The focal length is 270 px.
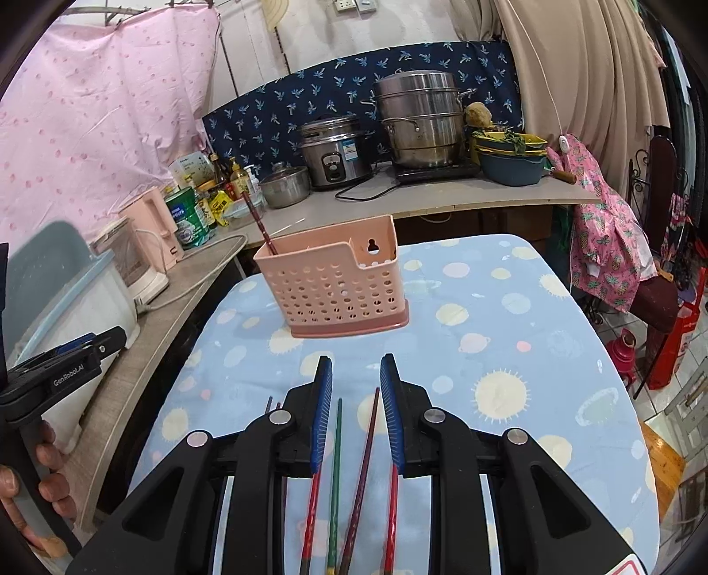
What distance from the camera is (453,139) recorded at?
71.8cm

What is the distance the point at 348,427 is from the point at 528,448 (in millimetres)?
256

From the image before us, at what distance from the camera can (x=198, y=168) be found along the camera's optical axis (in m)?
1.006

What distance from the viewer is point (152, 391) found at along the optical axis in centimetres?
39.2

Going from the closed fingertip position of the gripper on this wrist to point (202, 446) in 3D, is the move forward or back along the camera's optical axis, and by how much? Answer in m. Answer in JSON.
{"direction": "back", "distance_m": 0.069}

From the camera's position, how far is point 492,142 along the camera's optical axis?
0.616 m

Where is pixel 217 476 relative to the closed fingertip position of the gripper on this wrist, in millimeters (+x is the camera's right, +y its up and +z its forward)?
(-41, -16, -69)

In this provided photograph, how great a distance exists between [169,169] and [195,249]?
1.691 ft

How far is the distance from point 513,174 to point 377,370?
0.692 m

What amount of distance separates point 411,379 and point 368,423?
0.242ft

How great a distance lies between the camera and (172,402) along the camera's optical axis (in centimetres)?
36.2

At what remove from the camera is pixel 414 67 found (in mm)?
811

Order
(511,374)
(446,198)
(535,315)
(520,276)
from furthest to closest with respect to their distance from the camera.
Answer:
(446,198) > (520,276) > (535,315) > (511,374)

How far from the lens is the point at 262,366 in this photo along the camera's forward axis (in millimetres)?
390

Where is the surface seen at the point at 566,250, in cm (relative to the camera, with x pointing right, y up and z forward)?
(74.4, 16.5, 74.8)

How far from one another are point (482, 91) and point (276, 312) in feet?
3.741

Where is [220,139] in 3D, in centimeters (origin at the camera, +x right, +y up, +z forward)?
(-66.3, 77.4, 105.9)

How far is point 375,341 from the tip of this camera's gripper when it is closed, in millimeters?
253

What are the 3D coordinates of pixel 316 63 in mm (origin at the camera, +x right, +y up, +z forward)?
(-180, 1064, 899)

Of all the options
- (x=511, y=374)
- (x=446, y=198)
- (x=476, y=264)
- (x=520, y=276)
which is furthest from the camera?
(x=446, y=198)

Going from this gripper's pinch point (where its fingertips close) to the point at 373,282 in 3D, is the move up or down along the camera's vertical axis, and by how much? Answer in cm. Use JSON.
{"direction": "up", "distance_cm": 5.5}

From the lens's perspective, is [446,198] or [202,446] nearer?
[202,446]

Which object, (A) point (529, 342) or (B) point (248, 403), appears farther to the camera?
(B) point (248, 403)

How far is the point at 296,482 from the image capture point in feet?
0.789

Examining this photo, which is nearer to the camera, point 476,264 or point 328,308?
point 328,308

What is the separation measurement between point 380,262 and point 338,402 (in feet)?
0.665

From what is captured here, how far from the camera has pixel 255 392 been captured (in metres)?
0.353
